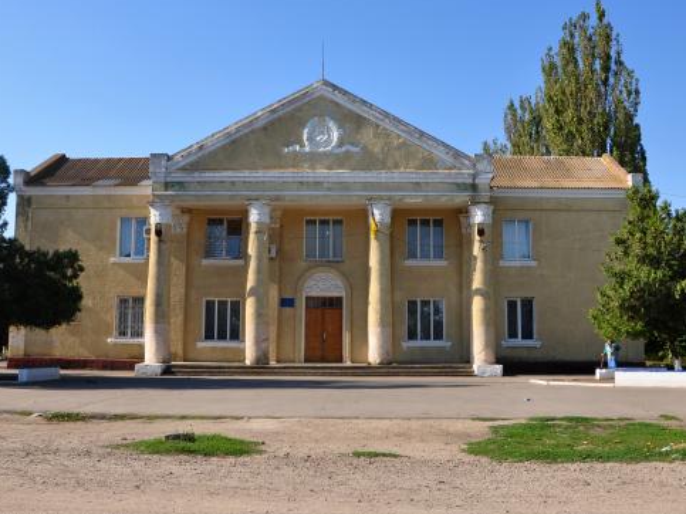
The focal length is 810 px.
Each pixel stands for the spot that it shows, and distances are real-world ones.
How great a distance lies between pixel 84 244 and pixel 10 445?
22.3m

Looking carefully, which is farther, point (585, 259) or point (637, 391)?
point (585, 259)

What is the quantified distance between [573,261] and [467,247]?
14.1 feet

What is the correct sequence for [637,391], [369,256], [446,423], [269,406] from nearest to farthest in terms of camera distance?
[446,423], [269,406], [637,391], [369,256]

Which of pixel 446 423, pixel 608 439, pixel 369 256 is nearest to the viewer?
pixel 608 439

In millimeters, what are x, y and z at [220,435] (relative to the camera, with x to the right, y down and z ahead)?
(-1897, 2770, 12656)

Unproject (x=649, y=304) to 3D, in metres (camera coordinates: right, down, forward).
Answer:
(9.41, 1.46, 24.83)

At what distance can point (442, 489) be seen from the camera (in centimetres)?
849

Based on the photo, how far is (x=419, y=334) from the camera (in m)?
32.2

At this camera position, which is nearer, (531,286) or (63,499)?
(63,499)

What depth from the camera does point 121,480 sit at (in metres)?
8.78

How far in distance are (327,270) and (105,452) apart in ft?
70.8

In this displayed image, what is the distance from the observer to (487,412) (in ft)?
54.3

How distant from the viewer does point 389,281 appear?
3013 cm

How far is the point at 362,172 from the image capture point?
29832 mm

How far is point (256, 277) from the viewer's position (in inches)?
1171

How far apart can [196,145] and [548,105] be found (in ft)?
71.9

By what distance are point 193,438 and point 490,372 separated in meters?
18.9

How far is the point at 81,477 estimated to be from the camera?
29.2 ft

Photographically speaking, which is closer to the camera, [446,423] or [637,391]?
[446,423]

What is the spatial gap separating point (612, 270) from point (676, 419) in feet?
37.2

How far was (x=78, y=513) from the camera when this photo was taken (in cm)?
711

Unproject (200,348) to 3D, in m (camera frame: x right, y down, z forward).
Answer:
(-5.61, 3.62, 32.14)
